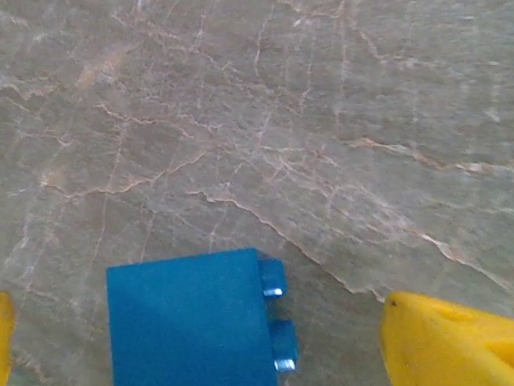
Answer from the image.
[request] How much up-down offset separates the blue lego at <190, 338> from the TCP's approach line in the tool frame, in millimeters?
[reply] down: 13mm
[request] From the camera, how far is the blue lego at <190, 338>, in millimeters?
[reply] 103mm
